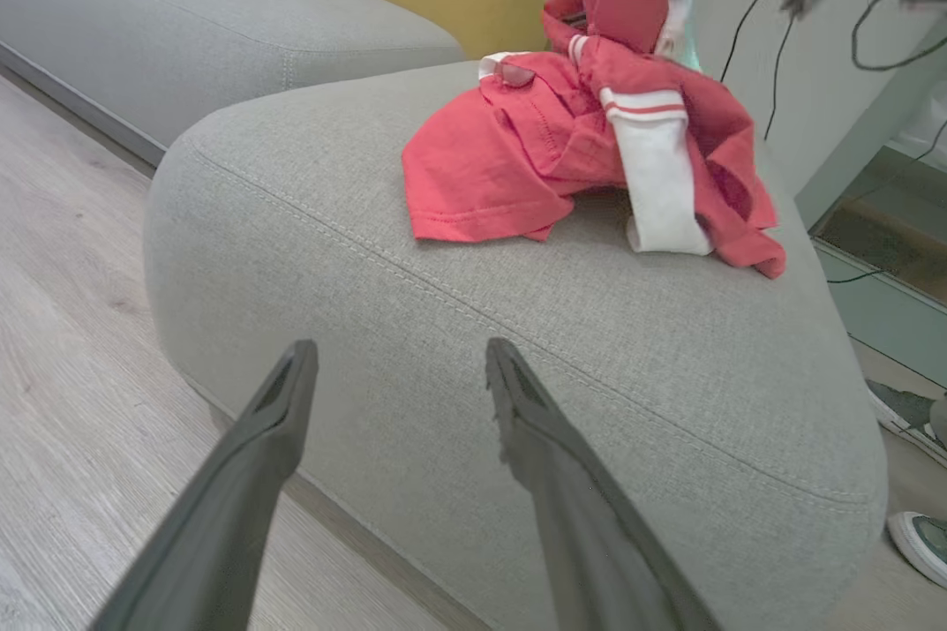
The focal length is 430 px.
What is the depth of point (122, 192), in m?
0.786
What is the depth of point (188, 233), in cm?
31.7
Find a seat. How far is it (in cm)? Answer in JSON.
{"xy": [558, 366], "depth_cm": 23.6}
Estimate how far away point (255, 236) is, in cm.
28.8
